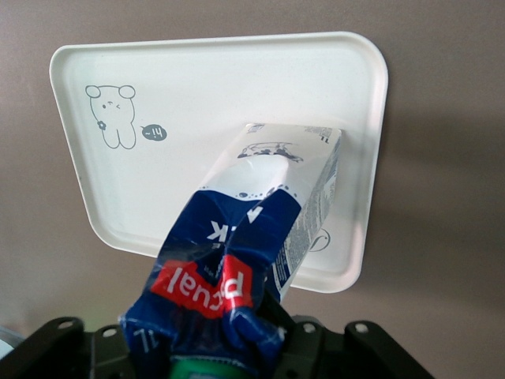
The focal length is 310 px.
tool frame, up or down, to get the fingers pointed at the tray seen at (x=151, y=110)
Up.
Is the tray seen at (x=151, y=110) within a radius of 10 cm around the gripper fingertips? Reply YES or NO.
NO.
